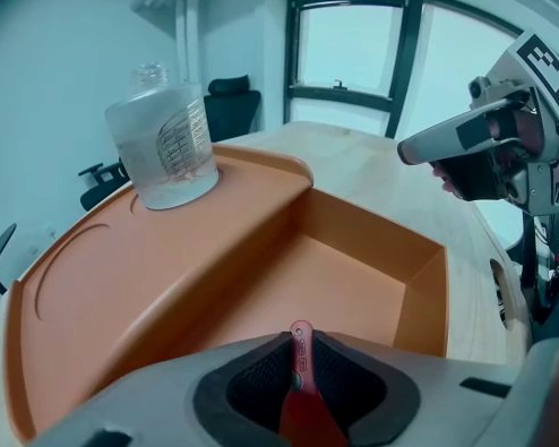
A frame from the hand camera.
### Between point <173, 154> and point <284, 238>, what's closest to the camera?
Point <173, 154> is closest.

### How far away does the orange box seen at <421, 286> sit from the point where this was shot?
0.102 m, roughly.

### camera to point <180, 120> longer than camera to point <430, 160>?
No.

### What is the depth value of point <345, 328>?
0.106 m, roughly.

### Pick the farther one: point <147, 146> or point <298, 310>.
Point <298, 310> is the more distant one.

